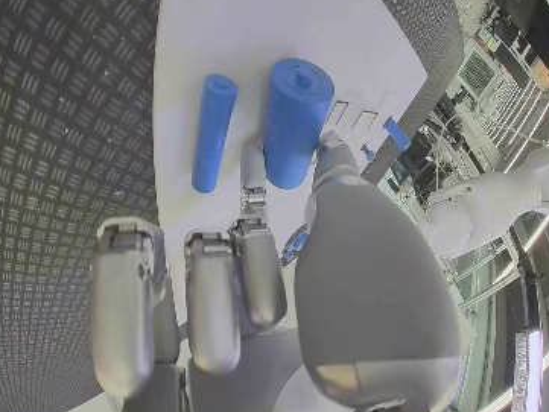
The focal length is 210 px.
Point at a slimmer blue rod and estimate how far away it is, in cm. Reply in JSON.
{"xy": [213, 129], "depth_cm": 8.2}
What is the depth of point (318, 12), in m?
0.090
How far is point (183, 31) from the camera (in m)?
0.061
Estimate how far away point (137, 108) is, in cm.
7.0
